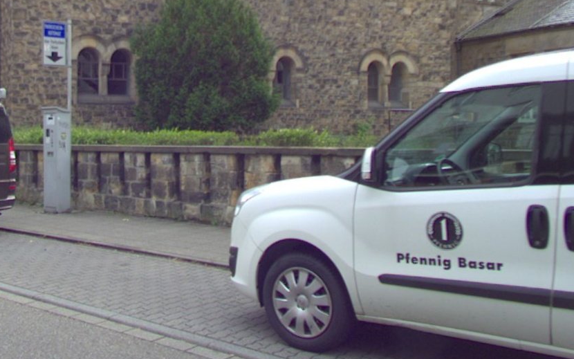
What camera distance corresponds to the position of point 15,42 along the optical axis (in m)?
18.4

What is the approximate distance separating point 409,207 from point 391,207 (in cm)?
10

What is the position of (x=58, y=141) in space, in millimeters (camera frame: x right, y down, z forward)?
(-3732, -572, 10877)

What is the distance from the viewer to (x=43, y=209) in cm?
1186

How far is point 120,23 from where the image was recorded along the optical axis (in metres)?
20.1

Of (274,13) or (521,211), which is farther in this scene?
(274,13)

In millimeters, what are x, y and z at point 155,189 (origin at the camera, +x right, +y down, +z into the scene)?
(-2009, 158, 10408)

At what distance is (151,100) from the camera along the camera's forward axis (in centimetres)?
1883

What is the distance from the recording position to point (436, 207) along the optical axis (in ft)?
13.3

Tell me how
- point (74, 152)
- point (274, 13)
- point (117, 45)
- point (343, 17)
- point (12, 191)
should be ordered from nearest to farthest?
point (12, 191) → point (74, 152) → point (117, 45) → point (274, 13) → point (343, 17)

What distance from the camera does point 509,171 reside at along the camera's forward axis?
392 centimetres

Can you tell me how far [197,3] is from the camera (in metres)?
19.5

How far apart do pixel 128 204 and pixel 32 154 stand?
2721 mm

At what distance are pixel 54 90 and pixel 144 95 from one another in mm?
2685

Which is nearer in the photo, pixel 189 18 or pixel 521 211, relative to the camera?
pixel 521 211

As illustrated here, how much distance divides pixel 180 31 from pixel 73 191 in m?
8.39

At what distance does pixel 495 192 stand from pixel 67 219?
789 cm

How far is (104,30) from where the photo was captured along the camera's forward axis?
19.8 metres

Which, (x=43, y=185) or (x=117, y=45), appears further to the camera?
(x=117, y=45)

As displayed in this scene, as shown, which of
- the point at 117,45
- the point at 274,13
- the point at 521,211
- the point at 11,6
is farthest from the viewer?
the point at 274,13

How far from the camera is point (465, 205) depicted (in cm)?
400

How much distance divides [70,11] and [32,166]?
861 cm

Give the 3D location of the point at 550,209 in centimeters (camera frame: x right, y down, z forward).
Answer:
(126, 13, 376)
